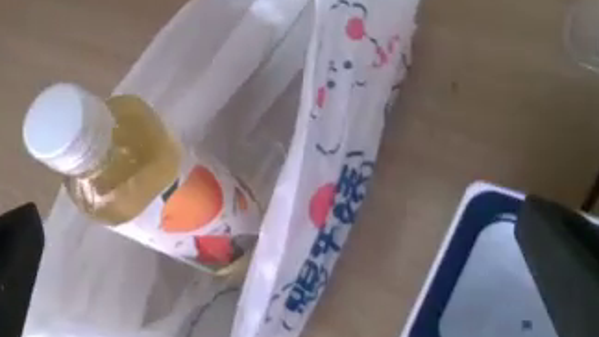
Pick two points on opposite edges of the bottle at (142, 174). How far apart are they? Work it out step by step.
Real span: about 5.6 cm
Endpoints: (104, 223), (172, 138)
Span in the image = sqrt((172 - 104)^2 + (223 - 138)^2) = 109 px
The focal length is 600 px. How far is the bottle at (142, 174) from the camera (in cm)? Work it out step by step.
Depth = focal length * real span / span in the image = 600 * 5.6 / 109 = 30.8 cm
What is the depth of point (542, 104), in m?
0.354
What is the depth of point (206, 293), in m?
0.411
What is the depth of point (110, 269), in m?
0.419
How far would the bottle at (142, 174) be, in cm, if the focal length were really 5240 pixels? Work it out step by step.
Depth = focal length * real span / span in the image = 5240 * 5.6 / 109 = 269.2 cm
